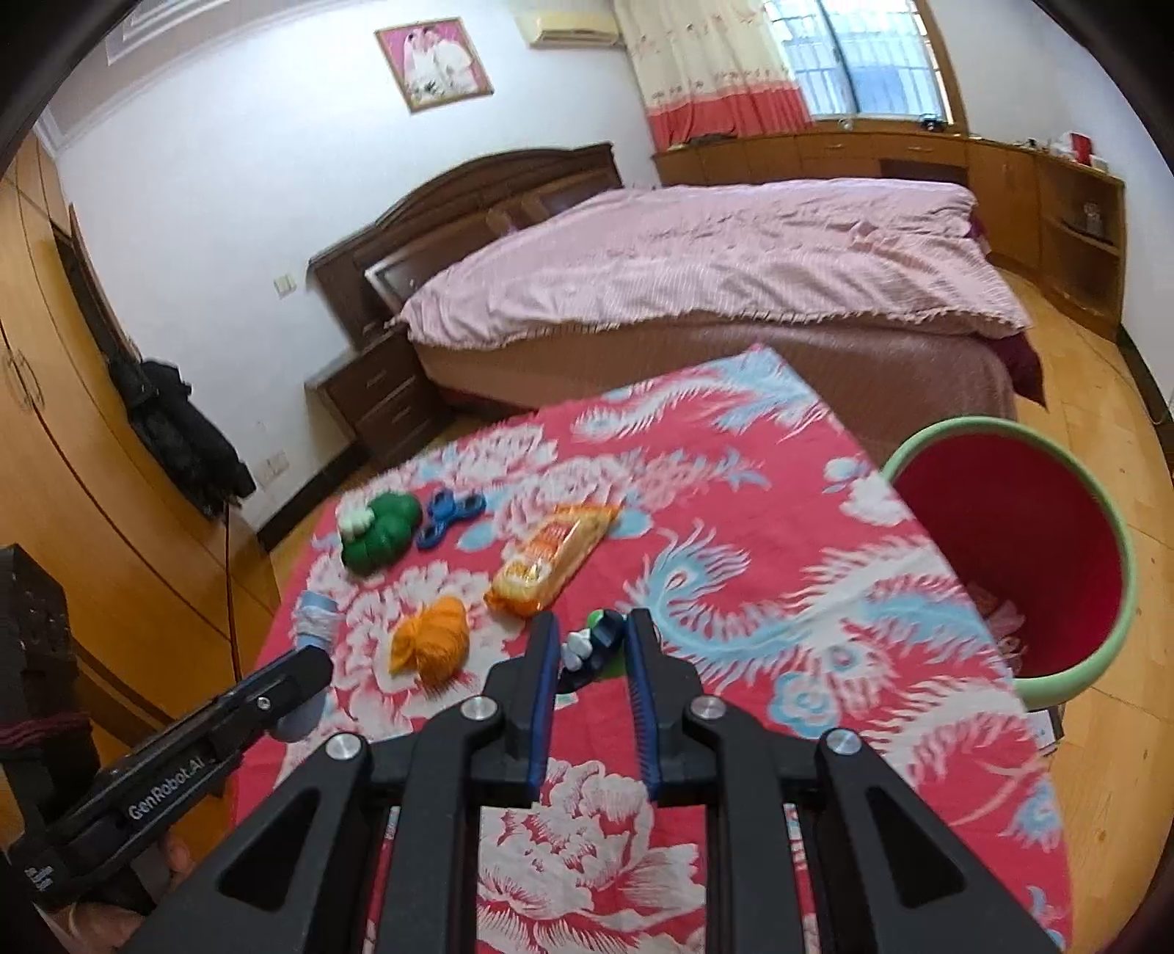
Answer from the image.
Tell me how wide the orange-yellow plastic snack wrapper is. Report lengths in centimeters. Digits only. 4.1
In this picture, how far from the camera is the small green-headed figure keychain? Report lengths in centimeters. Digits only. 12.6
Please tell me how long the orange-yellow plastic snack wrapper is. Report lengths in centimeters. Digits only. 9.4
Find the distance between the orange-yellow plastic snack wrapper and the camera. Report lengths in centimeters. Digits only. 28.7
